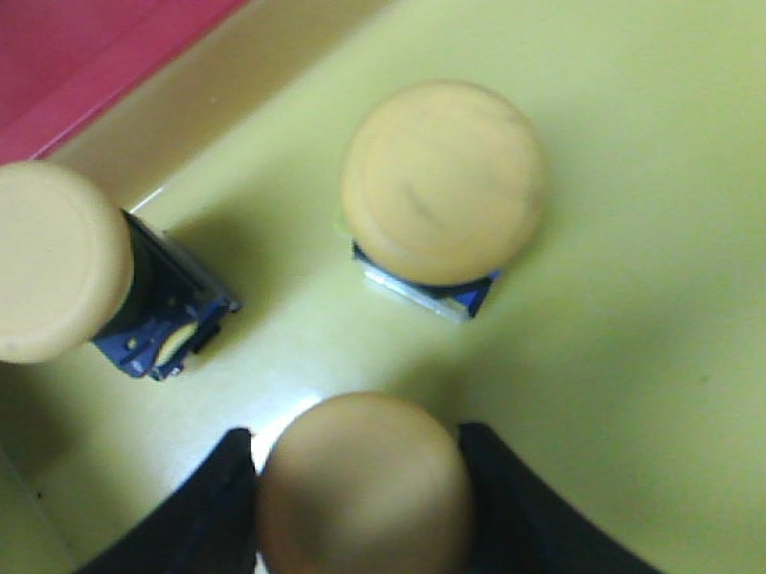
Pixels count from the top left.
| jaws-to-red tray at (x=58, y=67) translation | Left: 10.0 cm, then up: 6.7 cm, then forward: 12.6 cm. |
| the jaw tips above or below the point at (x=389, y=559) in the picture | Above. |
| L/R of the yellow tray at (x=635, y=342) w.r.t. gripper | Right. |
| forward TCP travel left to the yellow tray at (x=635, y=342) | 7.0 cm. |
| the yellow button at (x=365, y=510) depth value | 9.8 cm. |
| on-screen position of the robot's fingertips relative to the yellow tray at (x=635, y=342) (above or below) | Below. |
